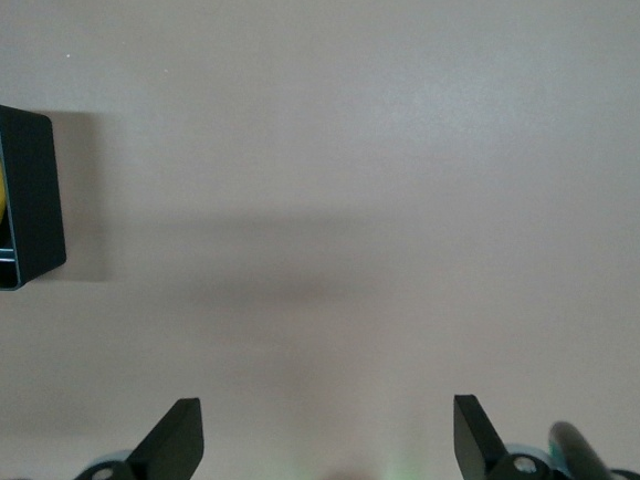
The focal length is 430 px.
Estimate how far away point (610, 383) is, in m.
0.657
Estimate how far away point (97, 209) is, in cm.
63.6
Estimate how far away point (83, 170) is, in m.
0.624
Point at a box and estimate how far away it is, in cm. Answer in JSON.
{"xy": [32, 196], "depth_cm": 56.4}
